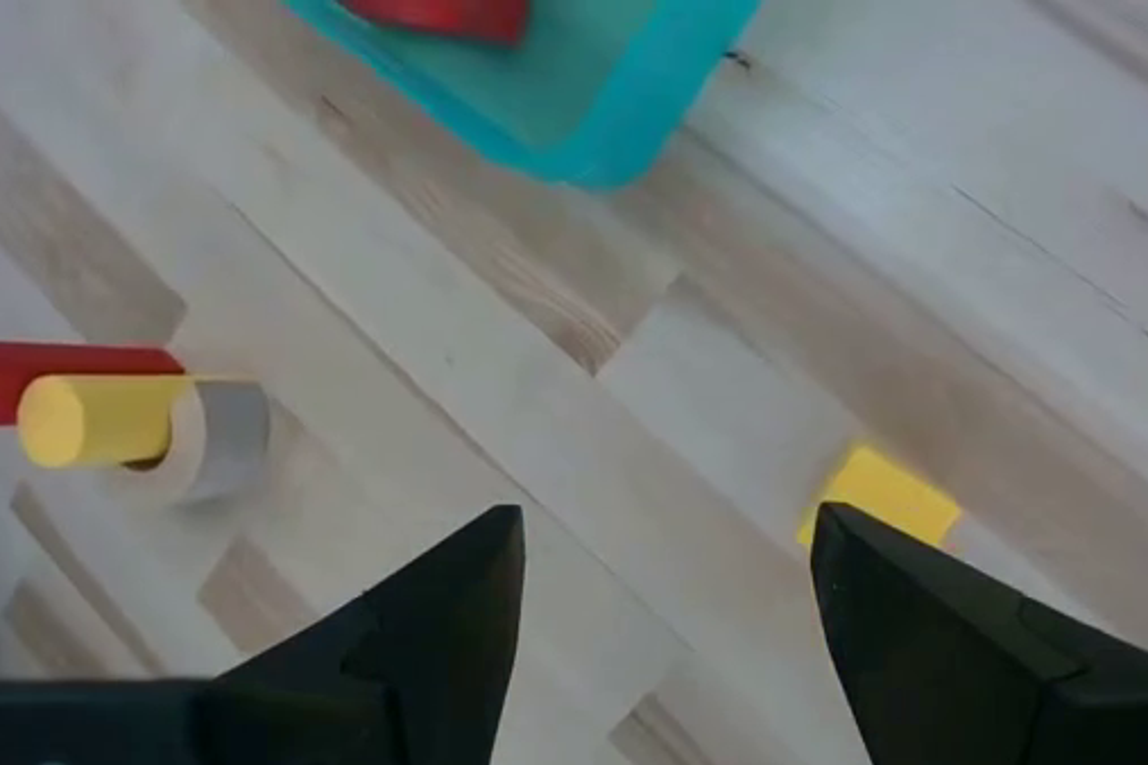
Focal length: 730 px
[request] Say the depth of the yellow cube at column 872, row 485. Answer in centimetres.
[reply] 20.8 cm
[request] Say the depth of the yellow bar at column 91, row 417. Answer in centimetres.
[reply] 22.7 cm
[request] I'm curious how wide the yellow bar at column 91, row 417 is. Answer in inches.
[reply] 1.1 in
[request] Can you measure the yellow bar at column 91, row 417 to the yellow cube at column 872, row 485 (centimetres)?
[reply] 23.9 cm
